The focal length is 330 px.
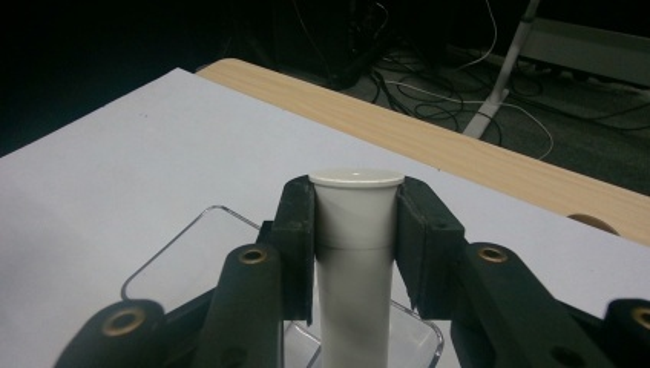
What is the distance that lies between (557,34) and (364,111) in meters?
1.210

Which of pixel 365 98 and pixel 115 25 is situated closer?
pixel 115 25

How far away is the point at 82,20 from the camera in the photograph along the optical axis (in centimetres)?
77.8

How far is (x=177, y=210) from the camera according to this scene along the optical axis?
0.304 meters

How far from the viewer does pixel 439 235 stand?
2.87 inches

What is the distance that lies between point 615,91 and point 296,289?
2061mm

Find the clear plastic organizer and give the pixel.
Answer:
(192,249)

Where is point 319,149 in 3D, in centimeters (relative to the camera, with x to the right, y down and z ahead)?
(-0.5, -3.7, 36.0)

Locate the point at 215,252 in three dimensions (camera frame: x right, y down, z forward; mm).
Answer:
(-56, 35, 170)

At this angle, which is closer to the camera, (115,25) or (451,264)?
(451,264)

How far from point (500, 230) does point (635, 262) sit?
9.9 cm

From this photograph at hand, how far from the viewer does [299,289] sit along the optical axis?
76 millimetres

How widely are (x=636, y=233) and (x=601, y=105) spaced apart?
61.51 inches

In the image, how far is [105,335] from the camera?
0.174ft

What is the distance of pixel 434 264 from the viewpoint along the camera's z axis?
75 millimetres

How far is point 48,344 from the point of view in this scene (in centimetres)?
22.6

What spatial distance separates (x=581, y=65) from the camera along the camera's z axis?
1250 mm

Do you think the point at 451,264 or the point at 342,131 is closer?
the point at 451,264

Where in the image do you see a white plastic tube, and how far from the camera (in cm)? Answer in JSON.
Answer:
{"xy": [354, 253], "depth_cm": 9.1}
